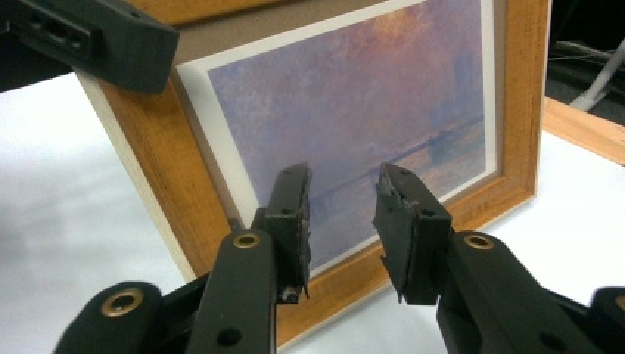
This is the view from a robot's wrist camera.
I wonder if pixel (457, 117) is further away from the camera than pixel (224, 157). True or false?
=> True
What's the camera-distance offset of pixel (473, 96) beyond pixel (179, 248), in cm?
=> 6.8 centimetres
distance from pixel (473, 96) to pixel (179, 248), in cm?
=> 17.9 centimetres
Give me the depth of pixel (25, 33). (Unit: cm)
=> 8.9 centimetres
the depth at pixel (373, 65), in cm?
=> 14.9 centimetres
